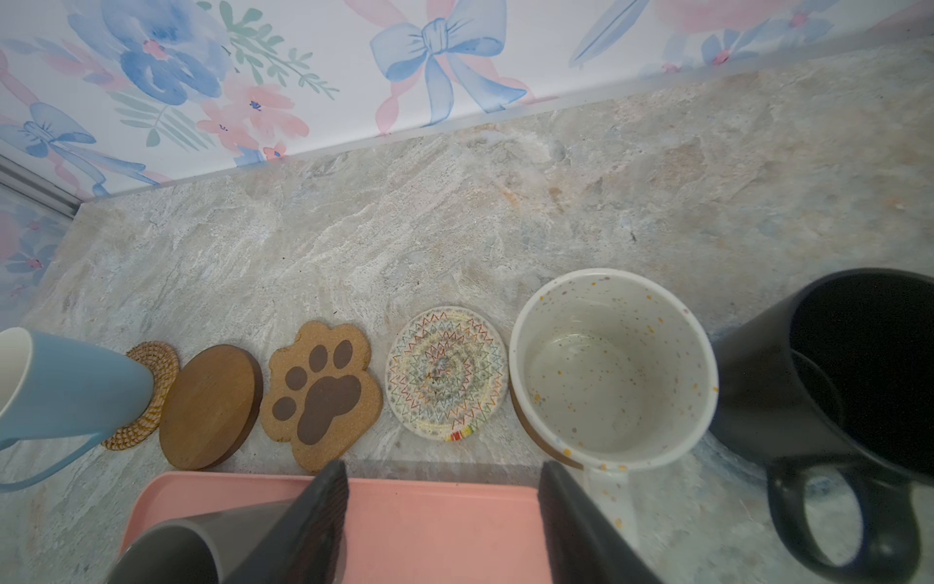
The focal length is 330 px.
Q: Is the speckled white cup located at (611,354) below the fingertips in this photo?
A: No.
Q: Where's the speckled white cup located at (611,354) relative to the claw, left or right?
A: Right, judging by the image.
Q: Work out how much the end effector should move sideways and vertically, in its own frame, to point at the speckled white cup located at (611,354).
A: The gripper should go 12.5 cm right and 5.6 cm down.
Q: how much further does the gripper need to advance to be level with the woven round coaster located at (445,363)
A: Looks like 16.1 cm.
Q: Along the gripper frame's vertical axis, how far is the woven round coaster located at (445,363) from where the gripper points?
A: It's 8.8 cm down.
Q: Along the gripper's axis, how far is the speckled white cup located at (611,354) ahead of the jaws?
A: That'd be 12.9 cm.
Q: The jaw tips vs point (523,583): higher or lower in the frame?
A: In the frame, the jaw tips appear higher than point (523,583).
